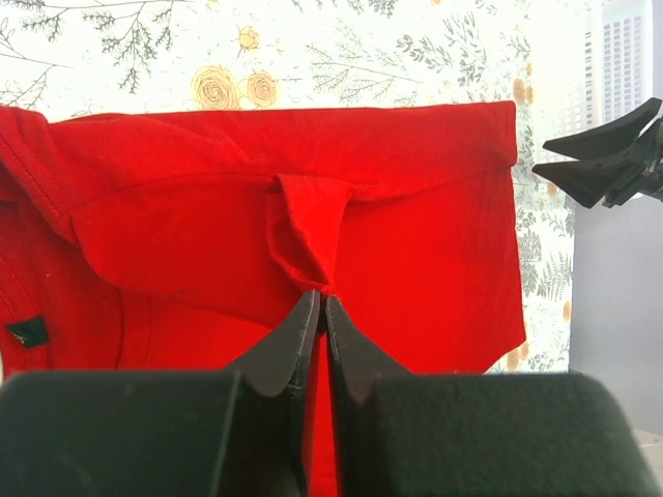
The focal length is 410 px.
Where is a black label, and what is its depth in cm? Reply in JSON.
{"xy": [31, 333], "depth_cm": 22.8}
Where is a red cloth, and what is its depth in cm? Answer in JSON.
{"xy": [164, 237], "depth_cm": 24.7}
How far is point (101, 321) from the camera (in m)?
0.252
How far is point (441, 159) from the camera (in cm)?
47.5
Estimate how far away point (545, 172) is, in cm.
48.9
